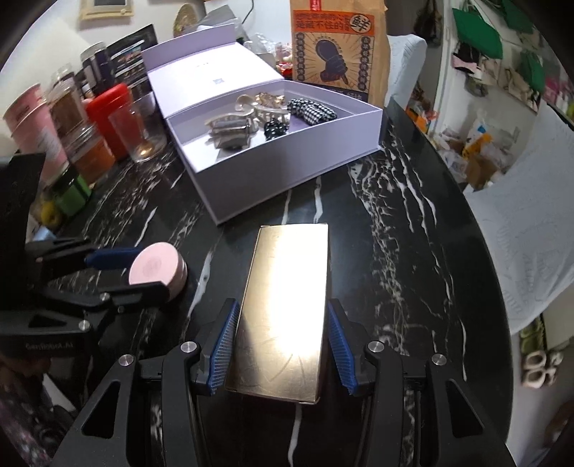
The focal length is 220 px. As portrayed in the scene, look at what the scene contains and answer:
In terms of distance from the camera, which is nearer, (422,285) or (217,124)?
(422,285)

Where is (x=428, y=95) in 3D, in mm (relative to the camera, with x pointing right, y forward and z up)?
(1402, 1406, 1436)

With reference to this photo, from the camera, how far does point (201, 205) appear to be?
22.0 cm

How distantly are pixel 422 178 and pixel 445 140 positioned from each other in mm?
1978

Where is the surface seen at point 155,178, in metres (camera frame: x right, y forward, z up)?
(-0.184, 0.270, 0.096)

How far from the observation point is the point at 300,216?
195 millimetres

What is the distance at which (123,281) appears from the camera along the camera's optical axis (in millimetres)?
173

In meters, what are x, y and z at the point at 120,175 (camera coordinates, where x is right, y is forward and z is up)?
(-0.291, 0.304, 0.125)

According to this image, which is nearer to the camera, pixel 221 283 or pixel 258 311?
pixel 258 311

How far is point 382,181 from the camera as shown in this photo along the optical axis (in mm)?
215

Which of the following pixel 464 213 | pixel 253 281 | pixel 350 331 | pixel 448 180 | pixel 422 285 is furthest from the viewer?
pixel 448 180

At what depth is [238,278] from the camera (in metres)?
0.165

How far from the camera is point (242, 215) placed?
0.204m

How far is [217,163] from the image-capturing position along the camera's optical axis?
0.158 meters

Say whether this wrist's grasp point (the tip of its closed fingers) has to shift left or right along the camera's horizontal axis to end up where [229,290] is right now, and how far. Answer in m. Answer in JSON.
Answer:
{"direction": "left", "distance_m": 0.041}

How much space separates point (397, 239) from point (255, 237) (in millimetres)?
123

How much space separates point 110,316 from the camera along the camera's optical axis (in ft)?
0.321

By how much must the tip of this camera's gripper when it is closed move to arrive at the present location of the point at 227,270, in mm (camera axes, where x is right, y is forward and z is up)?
(-44, 41, 17)

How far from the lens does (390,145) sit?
0.857 feet

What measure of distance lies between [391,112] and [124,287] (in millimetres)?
485

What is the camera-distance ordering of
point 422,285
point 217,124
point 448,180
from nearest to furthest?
point 422,285, point 448,180, point 217,124

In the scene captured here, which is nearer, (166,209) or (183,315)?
(183,315)

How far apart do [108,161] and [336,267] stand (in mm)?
427

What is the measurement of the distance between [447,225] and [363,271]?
111 mm

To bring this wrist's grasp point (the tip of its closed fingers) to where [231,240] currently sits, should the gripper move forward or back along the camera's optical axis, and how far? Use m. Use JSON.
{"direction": "forward", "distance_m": 0.058}

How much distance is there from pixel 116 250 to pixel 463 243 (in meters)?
0.316

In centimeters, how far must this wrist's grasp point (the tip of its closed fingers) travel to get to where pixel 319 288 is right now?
3.0
